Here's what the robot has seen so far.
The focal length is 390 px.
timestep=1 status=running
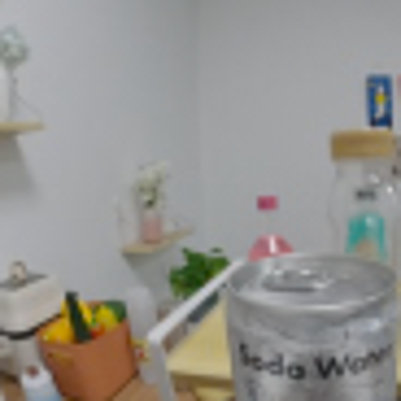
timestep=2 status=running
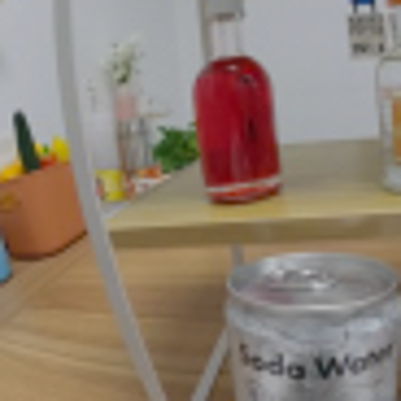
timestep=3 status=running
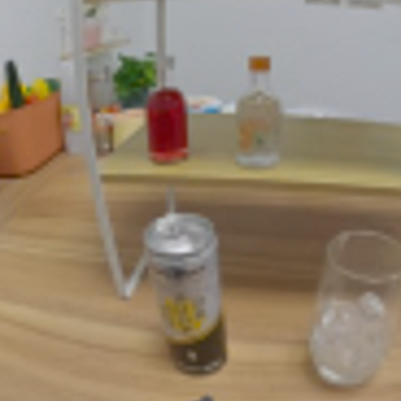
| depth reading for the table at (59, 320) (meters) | 0.4 |
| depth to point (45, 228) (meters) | 0.6 |
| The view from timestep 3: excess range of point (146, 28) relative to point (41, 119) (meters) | 1.3 |
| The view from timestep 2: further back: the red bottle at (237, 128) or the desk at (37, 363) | desk |
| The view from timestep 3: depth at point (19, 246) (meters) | 0.5 |
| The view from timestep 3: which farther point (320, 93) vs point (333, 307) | point (320, 93) |
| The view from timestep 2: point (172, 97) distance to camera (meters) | 2.0 |
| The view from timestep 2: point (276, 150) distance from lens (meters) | 0.2 |
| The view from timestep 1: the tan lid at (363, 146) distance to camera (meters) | 0.2 |
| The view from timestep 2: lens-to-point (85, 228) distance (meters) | 0.7 |
